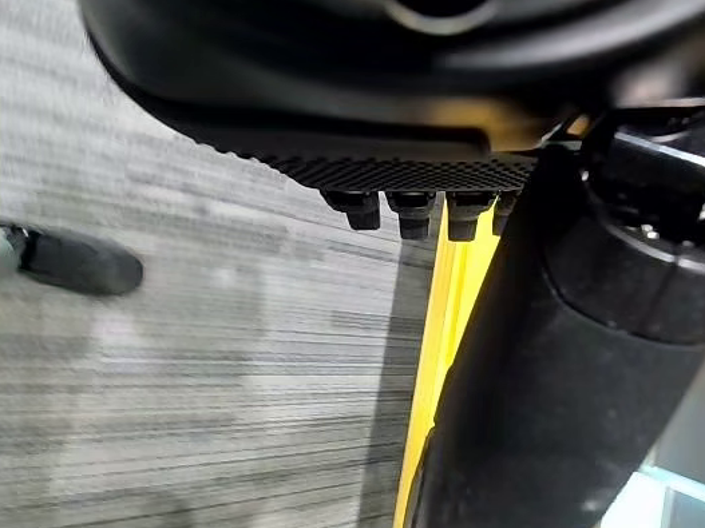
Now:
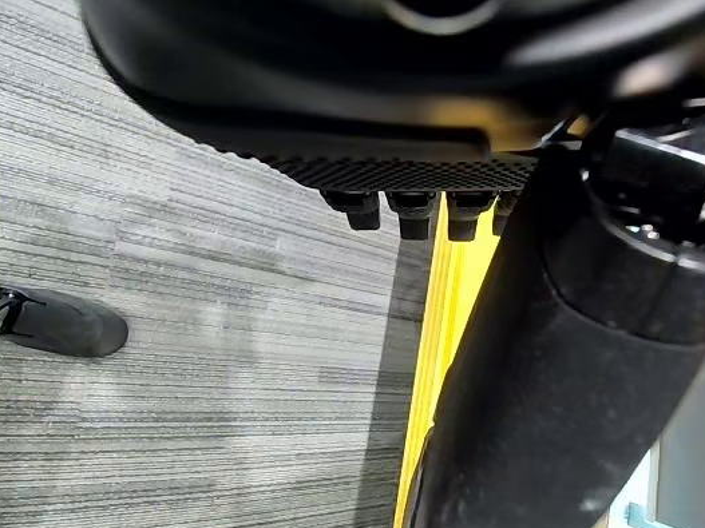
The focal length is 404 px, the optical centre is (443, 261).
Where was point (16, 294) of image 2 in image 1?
[31, 231]
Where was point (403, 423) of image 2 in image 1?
[413, 368]
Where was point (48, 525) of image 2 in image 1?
[76, 453]
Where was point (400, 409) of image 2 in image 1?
[411, 354]
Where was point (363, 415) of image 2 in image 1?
[375, 358]
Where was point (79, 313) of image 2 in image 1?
[94, 251]
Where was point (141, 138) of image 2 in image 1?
hidden
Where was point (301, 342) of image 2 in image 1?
[314, 287]
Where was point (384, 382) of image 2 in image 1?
[395, 328]
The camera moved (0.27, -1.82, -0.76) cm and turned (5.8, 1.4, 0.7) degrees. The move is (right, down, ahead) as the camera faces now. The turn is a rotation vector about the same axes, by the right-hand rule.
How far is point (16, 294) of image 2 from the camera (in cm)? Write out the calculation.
Same point in image 1: (31, 231)
Lens distortion: small
Corrected for the turn = (31, 231) rotated by (-5.8, -1.4, -0.7) degrees = (11, 277)
Parallax in y = 277 − 294 = -17 px
Pixels from centre = 277 − 261 = 16 px
Depth = (focal length × move down − pixels from centre × move ahead) / parallax = (404 × (-1.82) − 16 × (-0.76)) / (-17) = (-735.28 − (-12.16)) / (-17) = -723.12 / (-17) = 42.5 cm
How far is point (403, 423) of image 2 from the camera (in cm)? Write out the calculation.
Same point in image 1: (413, 368)
Lens distortion: small
Corrected for the turn = (413, 368) rotated by (-5.8, -1.4, -0.7) degrees = (404, 414)
Parallax in y = 414 − 423 = -9 px, too small to triangulate
Estimated depth ≈ 70.5 cm
